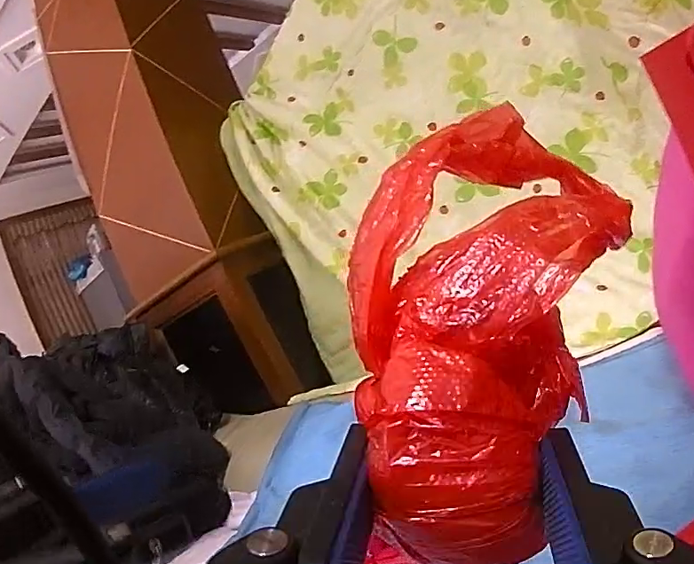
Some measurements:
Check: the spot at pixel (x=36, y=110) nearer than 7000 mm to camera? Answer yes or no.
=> yes
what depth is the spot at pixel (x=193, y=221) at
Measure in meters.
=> about 1.233 m
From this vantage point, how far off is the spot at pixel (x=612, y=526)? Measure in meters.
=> about 0.073 m
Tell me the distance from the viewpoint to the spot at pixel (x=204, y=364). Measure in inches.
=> about 52.8 in
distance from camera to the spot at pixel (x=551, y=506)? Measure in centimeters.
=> about 9.4 cm
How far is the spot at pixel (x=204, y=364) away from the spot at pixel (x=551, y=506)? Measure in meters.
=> about 1.320 m
